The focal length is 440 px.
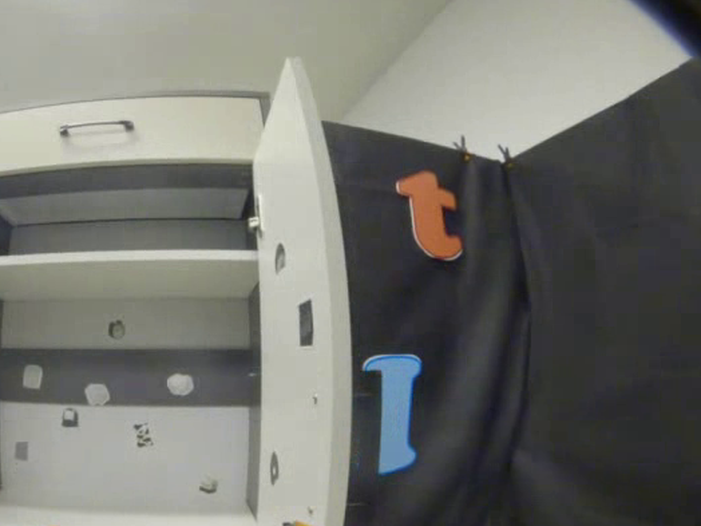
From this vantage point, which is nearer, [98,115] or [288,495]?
[288,495]

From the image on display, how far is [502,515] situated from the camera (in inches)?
39.47

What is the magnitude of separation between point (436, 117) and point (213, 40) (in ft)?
3.69

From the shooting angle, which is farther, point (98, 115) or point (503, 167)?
point (503, 167)

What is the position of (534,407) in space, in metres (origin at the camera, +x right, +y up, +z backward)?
(0.557, -0.395, -1.082)

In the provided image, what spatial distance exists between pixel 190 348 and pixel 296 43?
1.95 m

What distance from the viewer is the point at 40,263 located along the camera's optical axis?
0.47m

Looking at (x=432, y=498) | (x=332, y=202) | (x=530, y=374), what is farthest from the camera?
(x=530, y=374)

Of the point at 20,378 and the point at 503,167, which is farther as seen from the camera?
the point at 503,167

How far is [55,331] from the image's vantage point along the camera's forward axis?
25.38 inches

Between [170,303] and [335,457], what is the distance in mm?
593

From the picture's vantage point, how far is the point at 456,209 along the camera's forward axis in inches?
48.08

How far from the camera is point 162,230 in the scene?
0.80m

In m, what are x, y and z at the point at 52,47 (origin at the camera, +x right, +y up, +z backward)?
(-1.236, 1.342, -1.525)

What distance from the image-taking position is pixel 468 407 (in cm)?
103.6

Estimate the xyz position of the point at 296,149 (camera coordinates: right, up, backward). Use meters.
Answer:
(-0.042, 0.120, -0.391)

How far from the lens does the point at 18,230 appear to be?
2.215 ft

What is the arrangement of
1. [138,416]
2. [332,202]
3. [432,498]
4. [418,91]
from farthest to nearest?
[418,91], [432,498], [138,416], [332,202]

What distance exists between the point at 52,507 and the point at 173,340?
1.412 ft

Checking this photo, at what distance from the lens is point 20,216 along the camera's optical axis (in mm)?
631

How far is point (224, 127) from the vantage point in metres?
0.62

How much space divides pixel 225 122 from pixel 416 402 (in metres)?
0.80

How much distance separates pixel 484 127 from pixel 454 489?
1331 mm
